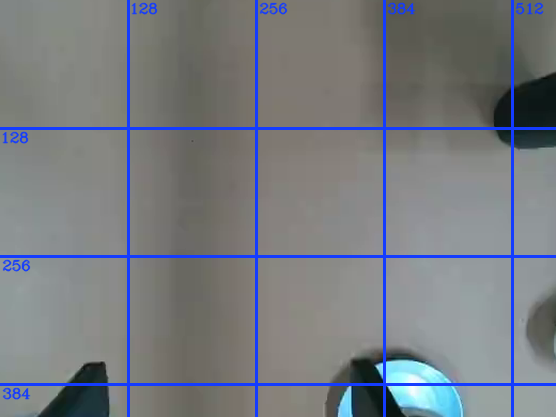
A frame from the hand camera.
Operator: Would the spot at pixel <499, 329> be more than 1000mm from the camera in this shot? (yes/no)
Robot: No.
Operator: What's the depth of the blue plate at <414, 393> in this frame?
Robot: By my estimate, the blue plate at <414, 393> is 673mm from the camera.
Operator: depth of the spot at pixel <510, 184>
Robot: Relative to the camera, the spot at pixel <510, 184> sits at a depth of 657mm.
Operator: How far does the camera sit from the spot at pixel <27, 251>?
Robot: The camera sees the spot at pixel <27, 251> at a depth of 629mm.
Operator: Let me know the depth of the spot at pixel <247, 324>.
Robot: In camera coordinates, the spot at pixel <247, 324> has a depth of 656mm.
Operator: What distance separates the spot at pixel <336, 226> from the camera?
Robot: The spot at pixel <336, 226> is at a depth of 650mm.
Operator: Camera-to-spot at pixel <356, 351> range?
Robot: The depth of the spot at pixel <356, 351> is 668mm.
